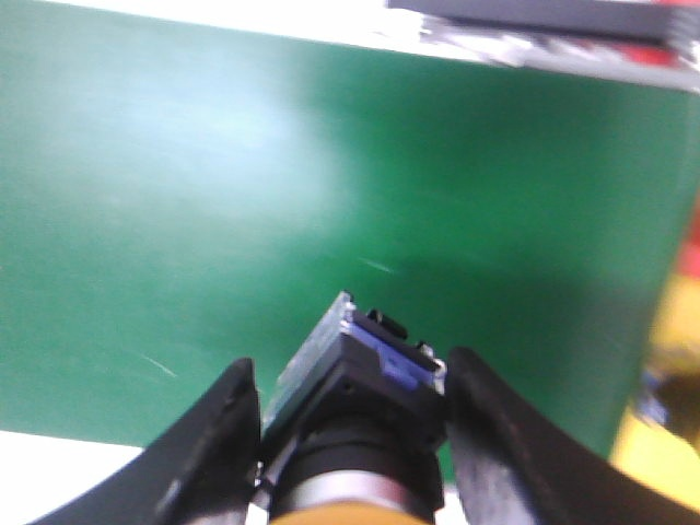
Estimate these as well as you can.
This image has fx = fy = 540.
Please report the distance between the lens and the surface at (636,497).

2.5 in.

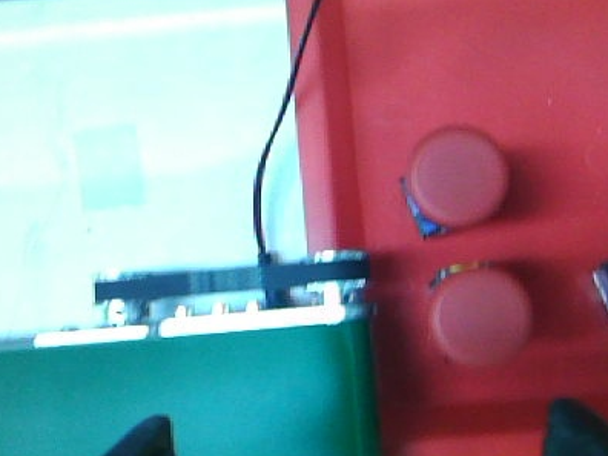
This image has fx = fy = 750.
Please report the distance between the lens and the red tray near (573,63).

13.6 in.

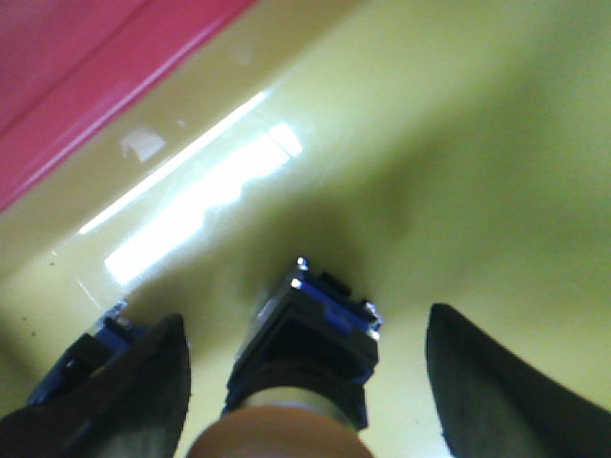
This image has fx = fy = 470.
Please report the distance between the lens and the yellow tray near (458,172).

5.6 in.

